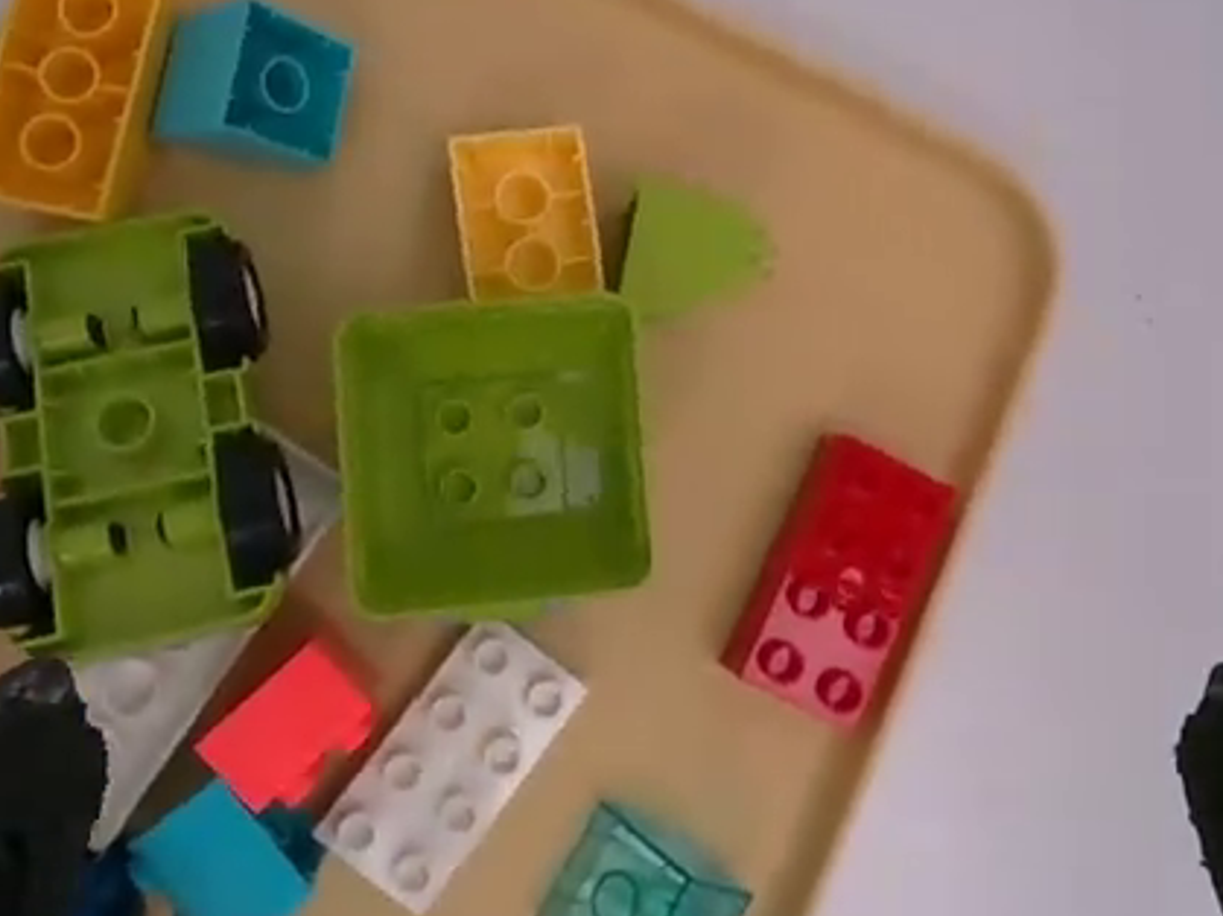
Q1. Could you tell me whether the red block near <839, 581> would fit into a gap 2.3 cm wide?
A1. No

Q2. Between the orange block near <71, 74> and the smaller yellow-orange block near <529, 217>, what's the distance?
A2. 11.2 cm

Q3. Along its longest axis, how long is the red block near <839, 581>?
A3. 6.3 cm

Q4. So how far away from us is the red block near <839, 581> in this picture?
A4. 27.4 cm

